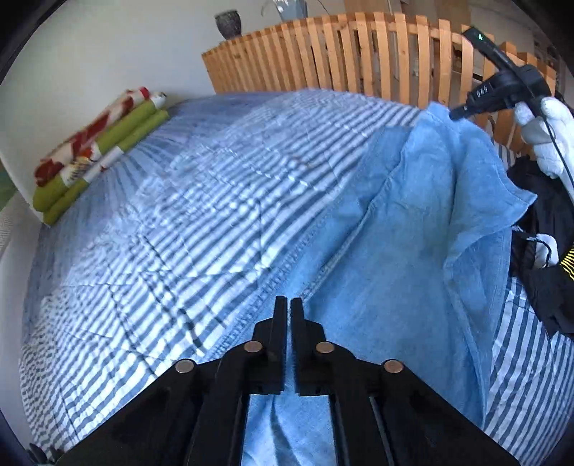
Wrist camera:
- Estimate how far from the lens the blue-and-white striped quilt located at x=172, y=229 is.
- Roughly 0.321 m from the viewpoint.
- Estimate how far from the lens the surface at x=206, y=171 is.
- Roughly 0.406 m from the viewpoint.
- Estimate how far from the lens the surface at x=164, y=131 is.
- Roughly 0.789 m from the viewpoint.
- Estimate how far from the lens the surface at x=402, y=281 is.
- Roughly 0.199 m from the viewpoint.
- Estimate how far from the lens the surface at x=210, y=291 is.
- Roughly 0.239 m from the viewpoint.
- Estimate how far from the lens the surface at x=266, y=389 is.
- Roughly 0.069 m from the viewpoint.
